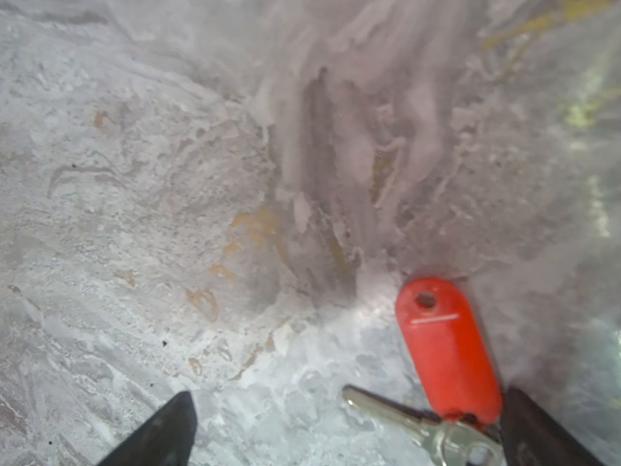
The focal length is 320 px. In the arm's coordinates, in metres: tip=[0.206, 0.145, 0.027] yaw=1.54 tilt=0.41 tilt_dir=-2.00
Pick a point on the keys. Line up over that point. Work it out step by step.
Keys: pixel (447, 357)
Going straight down, the gripper lands at: (362, 365)
Offset right in the image ≈ 0.028 m
Offset up in the image ≈ 0.015 m
Image right, in the arm's axes = (cos(yaw), sin(yaw)) = (cos(1.54), sin(1.54)) = (0.031, 1.000)
Image up, in the arm's axes = (-sin(yaw), cos(yaw)) = (-1.000, 0.031)
Move = offset right × image right + offset up × image up = 0.028 × (0.031, 1.000) + 0.015 × (-1.000, 0.031) = (-0.014, 0.028) m
New position = tip + move = (0.206, 0.145) + (-0.014, 0.028) = (0.192, 0.173) m
Distance to move = √((-0.014)² + 0.028²) = 0.031 m
Lined up before moving (within 0.02 m)? 0.031 ≥ 0.02, so no
